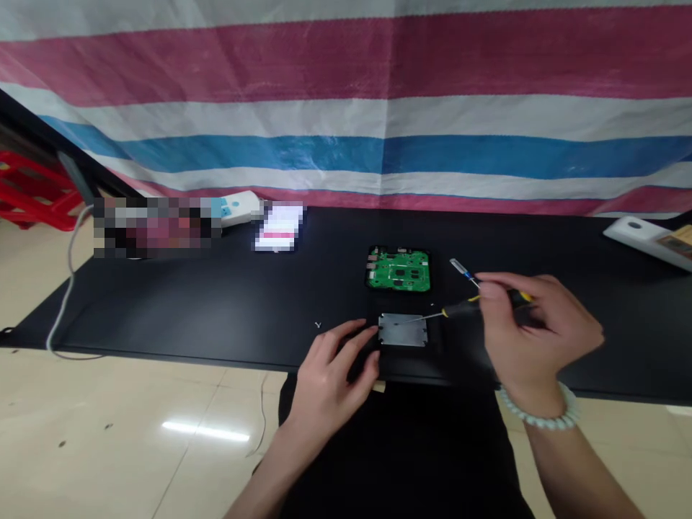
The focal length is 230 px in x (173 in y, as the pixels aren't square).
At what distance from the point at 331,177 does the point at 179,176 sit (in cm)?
29.6

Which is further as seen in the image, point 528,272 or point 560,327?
point 528,272

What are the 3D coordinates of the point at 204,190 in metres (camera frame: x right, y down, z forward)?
(-0.301, -0.195, 0.499)

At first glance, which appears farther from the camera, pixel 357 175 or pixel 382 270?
pixel 357 175

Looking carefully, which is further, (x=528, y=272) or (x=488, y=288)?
(x=528, y=272)

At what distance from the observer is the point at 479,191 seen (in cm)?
39.2

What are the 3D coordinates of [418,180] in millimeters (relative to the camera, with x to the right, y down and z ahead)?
(132, -189, 399)

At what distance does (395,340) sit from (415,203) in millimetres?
340

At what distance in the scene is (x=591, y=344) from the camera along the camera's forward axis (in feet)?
0.490

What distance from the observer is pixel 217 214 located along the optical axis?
468 mm

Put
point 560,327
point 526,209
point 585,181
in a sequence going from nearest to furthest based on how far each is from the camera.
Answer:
point 560,327, point 585,181, point 526,209

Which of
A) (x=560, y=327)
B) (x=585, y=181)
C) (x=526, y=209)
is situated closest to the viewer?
(x=560, y=327)

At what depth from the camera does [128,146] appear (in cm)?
39.1

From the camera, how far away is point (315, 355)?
0.848ft

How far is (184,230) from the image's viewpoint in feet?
1.463

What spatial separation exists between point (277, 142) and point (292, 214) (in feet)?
0.594

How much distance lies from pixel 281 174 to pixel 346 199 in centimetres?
13.7

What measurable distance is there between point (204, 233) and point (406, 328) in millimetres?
441

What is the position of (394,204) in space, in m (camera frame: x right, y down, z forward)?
(0.101, -0.153, 0.464)

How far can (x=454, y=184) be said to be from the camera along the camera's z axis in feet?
1.285

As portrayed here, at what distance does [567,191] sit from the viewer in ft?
1.216

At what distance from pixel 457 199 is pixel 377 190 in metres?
0.158

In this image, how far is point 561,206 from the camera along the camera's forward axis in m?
0.406
